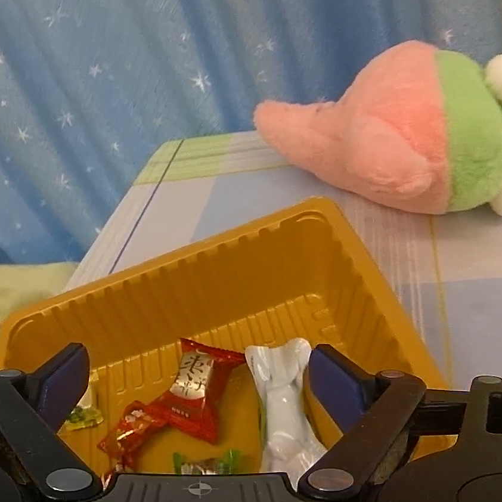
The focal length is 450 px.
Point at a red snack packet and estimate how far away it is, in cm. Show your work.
Position in the image: (188, 406)
Edge pixels: (180, 429), (210, 346)
Apparent size = √((210 − 180)² + (429 − 346)²) = 88 px
Physical size ≈ 5.8 cm
Depth = focal length × physical size ÷ apparent size = 450 × 5.8 ÷ 88 = 29.7 cm
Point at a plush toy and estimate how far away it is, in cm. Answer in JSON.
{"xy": [427, 132], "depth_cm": 27.1}
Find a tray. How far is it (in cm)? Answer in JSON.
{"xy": [281, 277], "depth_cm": 32.4}
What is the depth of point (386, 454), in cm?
6.4
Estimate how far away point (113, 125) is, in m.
0.691
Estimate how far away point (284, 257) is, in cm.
31.7
